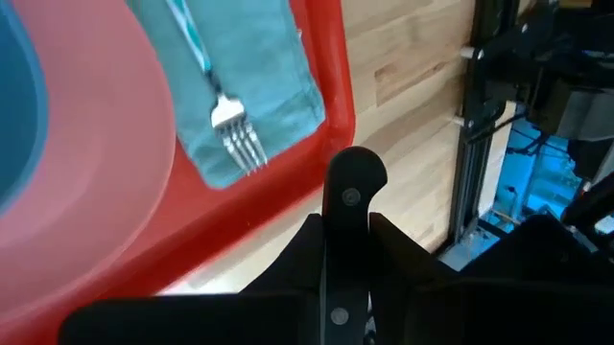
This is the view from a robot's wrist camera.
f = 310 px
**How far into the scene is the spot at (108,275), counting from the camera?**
9.8 in

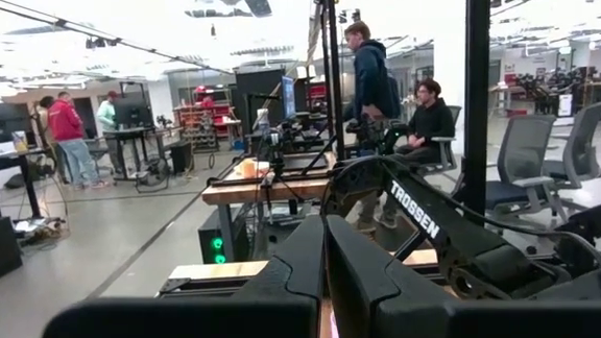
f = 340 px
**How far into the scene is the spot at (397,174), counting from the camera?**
18.4 in

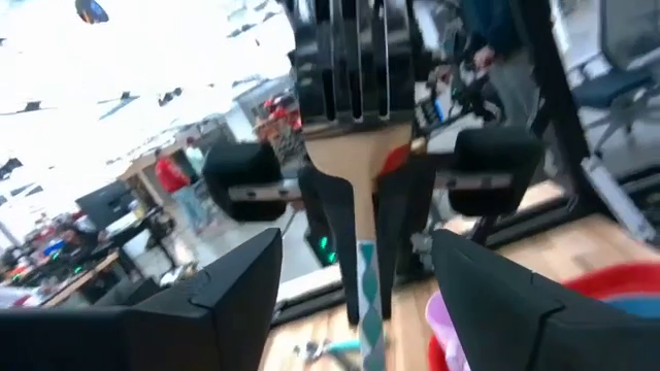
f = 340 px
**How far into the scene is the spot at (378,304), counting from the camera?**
5.7 in

